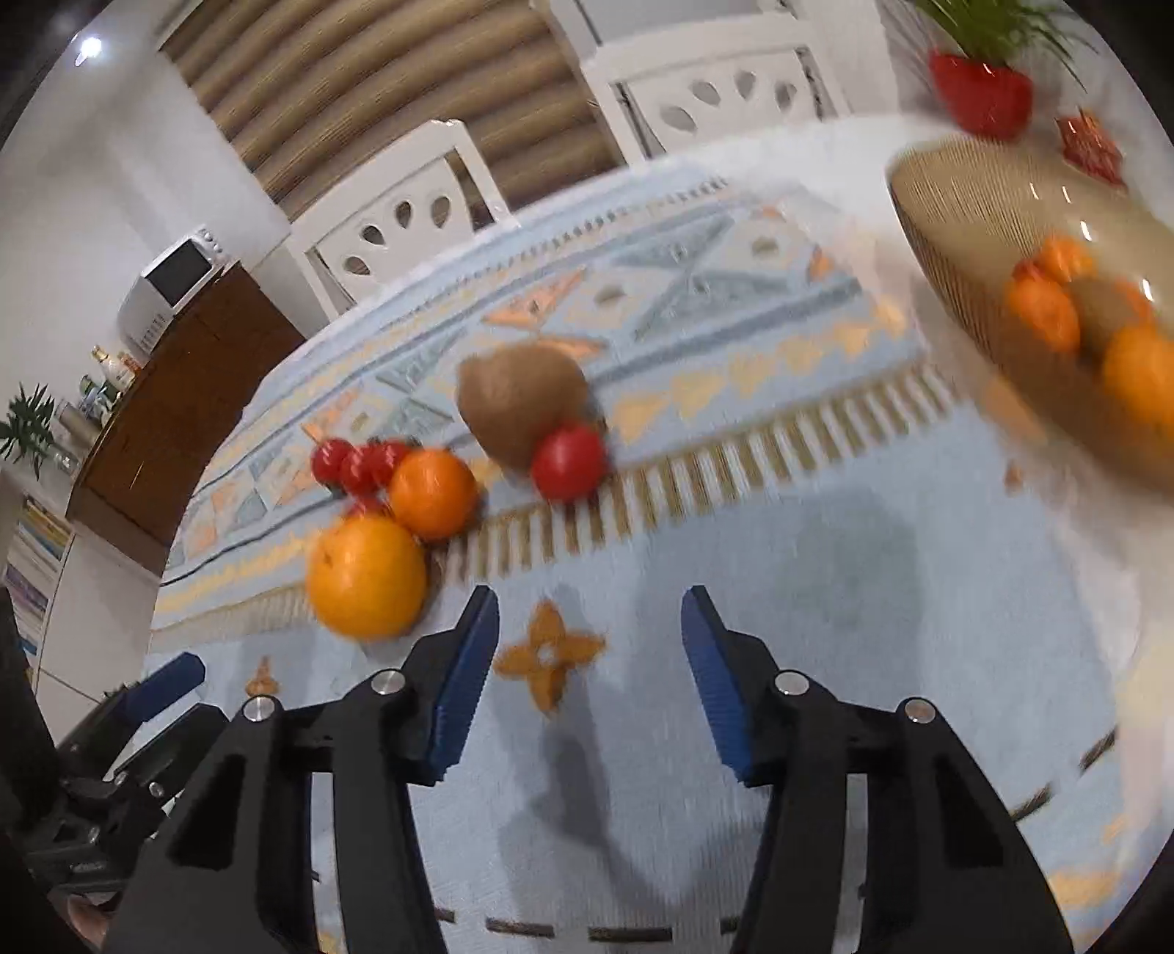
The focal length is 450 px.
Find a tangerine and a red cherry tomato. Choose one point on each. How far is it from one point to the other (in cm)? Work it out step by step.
Tangerine: pixel (434, 492), depth ≈ 18.6 cm
Red cherry tomato: pixel (569, 468), depth ≈ 17.2 cm
Offset in the image plane ≈ 5.9 cm
Depth offset = 18.6 - 17.2 = 1.4 cm
Total distance = √(offset in the image plane² + depth offset²) = √(5.9² + 1.4²) = 6.1 cm
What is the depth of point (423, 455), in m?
0.20
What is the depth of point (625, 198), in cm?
36.4
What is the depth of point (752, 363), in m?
0.19
